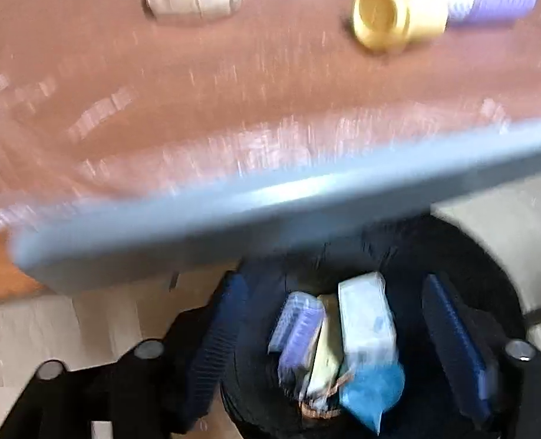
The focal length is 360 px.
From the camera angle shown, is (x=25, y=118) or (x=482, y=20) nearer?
(x=25, y=118)

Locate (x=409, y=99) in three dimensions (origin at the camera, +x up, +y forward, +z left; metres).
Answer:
(0.052, 0.141, -0.059)

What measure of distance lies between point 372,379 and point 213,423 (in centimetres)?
21.4

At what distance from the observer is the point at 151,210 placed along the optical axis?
0.095 m

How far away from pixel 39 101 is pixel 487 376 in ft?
0.631

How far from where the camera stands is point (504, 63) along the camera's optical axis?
159mm

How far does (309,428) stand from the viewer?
0.316m

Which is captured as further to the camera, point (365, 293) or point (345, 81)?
point (365, 293)

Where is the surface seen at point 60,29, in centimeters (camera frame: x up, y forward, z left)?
(10.2, 16.0, 12.5)

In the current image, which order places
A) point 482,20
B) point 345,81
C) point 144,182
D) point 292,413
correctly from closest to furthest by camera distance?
point 144,182 < point 345,81 < point 482,20 < point 292,413

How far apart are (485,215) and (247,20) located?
911 millimetres

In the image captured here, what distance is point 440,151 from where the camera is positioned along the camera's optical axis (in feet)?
0.347

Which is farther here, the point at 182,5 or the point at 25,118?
the point at 182,5

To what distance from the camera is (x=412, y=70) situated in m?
0.149

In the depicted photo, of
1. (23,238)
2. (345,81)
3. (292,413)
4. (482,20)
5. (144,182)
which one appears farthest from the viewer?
(292,413)

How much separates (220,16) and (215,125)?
0.074 meters

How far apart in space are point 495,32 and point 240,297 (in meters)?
0.215

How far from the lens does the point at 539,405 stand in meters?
0.050

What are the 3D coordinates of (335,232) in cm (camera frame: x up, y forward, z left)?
(-0.5, 13.1, -2.4)

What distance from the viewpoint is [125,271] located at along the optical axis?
4.43 inches

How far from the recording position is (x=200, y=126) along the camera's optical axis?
13.1cm

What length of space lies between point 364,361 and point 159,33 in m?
0.323

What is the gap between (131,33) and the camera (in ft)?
0.511
